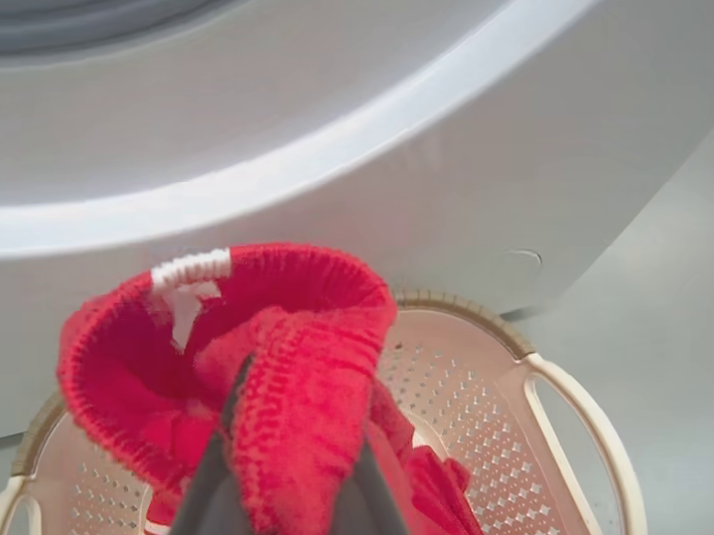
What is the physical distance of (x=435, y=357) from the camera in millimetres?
291

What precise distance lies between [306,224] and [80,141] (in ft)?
0.314

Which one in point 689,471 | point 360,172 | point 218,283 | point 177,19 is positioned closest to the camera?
point 218,283

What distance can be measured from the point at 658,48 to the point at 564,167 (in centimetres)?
6.3

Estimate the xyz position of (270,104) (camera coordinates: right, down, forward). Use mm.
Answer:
(-31, -59, 177)

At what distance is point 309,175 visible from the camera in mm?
192

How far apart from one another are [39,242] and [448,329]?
0.654ft

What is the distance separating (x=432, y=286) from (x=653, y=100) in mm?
144

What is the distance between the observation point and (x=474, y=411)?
290mm

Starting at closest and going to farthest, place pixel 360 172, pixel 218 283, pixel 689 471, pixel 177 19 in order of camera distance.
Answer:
pixel 218 283
pixel 177 19
pixel 360 172
pixel 689 471

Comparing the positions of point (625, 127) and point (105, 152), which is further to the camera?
point (625, 127)

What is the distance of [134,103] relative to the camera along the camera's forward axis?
15.8cm

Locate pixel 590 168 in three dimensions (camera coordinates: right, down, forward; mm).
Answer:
(110, -47, 257)

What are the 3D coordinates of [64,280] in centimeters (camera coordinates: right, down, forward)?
(-12.2, 0.5, 19.4)

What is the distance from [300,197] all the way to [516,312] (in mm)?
272

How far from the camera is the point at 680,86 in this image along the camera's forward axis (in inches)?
8.80

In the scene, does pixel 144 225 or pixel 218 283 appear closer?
pixel 218 283

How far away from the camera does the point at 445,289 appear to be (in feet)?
1.081

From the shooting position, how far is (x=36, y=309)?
0.672ft

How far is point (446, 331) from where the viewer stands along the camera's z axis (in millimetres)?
274

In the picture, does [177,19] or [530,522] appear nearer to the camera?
[177,19]

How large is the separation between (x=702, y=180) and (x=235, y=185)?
0.507 metres

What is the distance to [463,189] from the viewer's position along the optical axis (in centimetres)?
23.6
